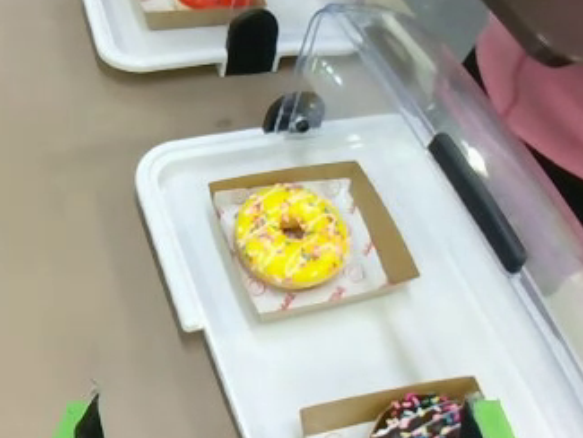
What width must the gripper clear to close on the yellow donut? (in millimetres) approx. 92 millimeters
